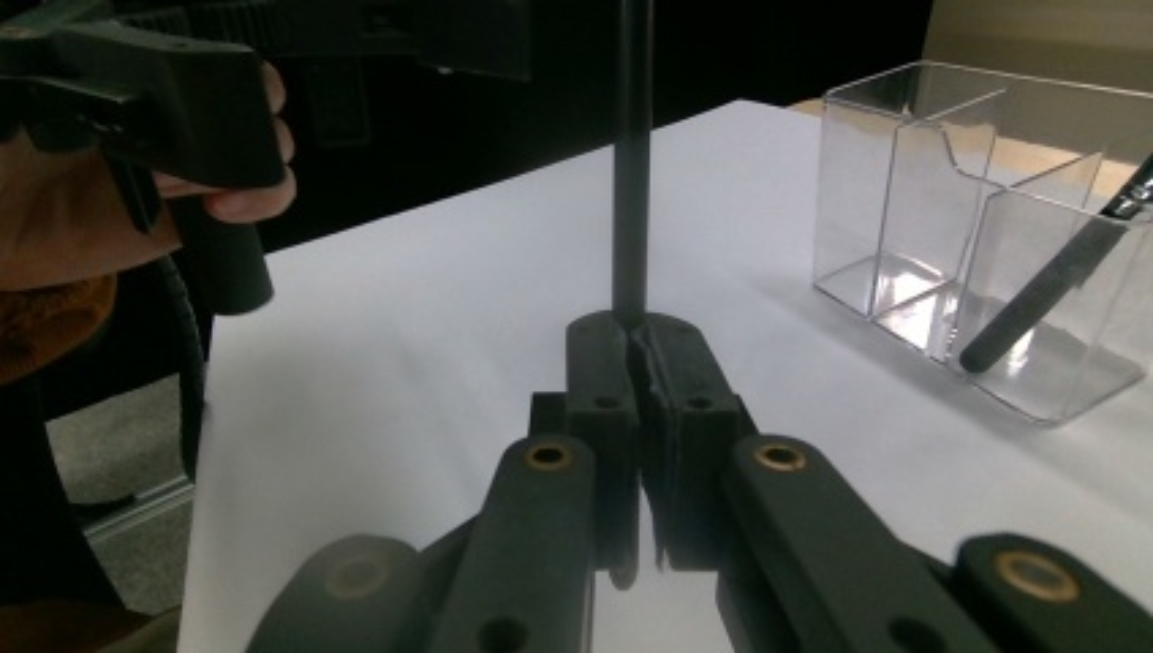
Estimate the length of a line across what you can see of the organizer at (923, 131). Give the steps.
Actual span ≈ 12.7 cm
Edges: (977, 383), (997, 71)
Span in pixels = √((997 - 977)² + (383 - 71)²) = 313 px
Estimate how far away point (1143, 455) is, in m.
0.201
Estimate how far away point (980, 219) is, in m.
0.206
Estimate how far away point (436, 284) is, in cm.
38.3
